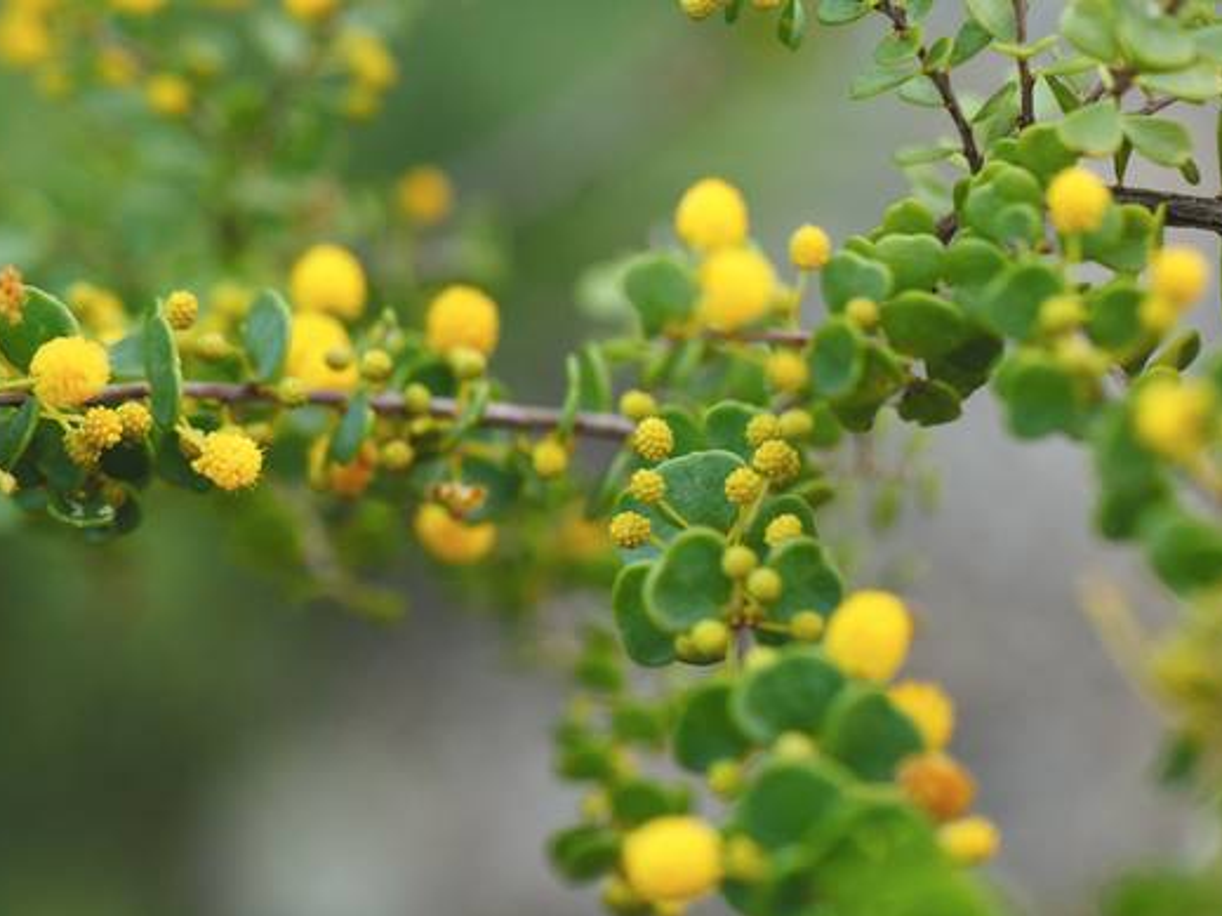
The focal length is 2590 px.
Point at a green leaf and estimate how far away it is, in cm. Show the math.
Position in the image: (163, 370)
Edge pixels: (158, 304), (168, 429)
Span in pixels = sqrt((168 - 158)**2 + (429 - 304)**2) = 125 px
True span ~ 1.1 cm
Distance = focal length * true span / span in pixels = 2590 * 1.1 / 125 = 22.8 cm
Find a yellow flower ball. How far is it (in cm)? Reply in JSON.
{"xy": [672, 858], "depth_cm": 19.8}
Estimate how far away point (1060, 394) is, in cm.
20.4
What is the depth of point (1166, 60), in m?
0.219
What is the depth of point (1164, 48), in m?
0.220
